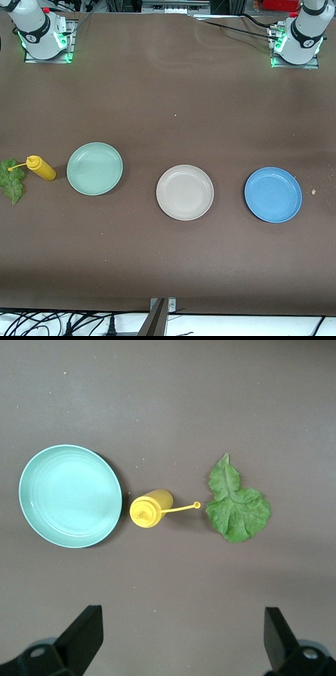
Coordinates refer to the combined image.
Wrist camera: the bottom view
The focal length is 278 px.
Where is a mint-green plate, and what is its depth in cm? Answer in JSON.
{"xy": [70, 497], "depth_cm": 54.2}
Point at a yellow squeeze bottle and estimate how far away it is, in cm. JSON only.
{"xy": [150, 509], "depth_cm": 39.5}
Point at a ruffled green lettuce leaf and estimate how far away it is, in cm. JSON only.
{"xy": [234, 506], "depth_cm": 53.2}
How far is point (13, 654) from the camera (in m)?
0.614
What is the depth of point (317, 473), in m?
0.529
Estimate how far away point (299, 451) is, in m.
0.523
